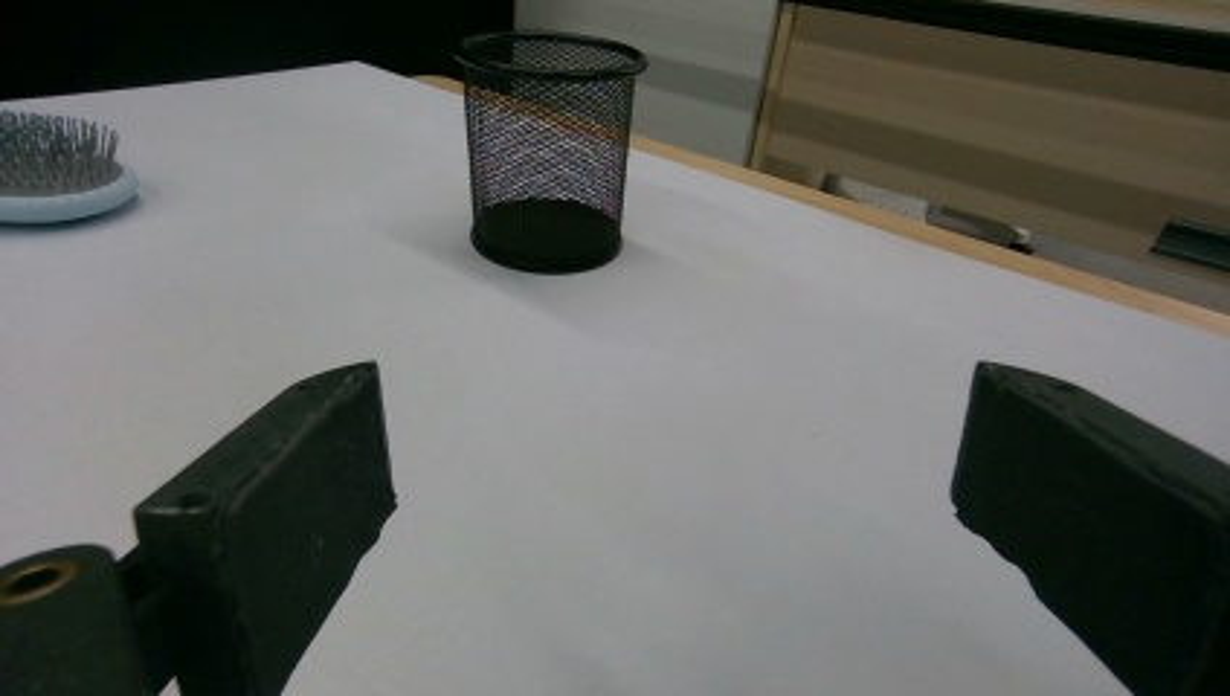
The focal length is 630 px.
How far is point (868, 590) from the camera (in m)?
0.181
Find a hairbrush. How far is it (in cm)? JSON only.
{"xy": [65, 181], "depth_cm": 32.3}
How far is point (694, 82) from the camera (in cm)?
149.0
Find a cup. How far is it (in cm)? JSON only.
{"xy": [549, 79], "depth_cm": 26.5}
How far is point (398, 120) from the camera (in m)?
0.508
